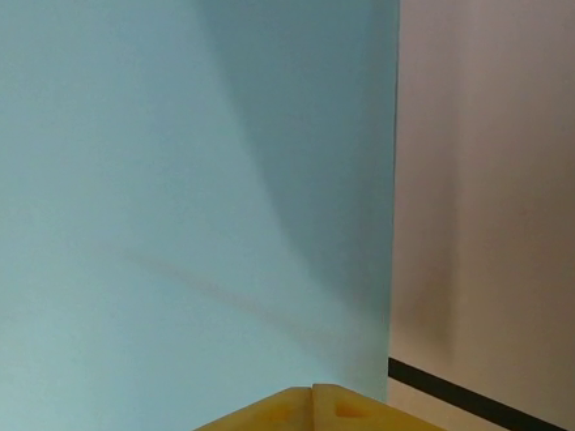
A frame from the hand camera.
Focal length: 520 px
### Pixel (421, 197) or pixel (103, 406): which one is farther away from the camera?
Pixel (103, 406).

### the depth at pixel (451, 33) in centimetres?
Approximately 7.9 cm.

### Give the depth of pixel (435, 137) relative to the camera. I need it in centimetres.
Approximately 8.3 cm.

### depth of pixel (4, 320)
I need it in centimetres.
Approximately 17.6 cm.

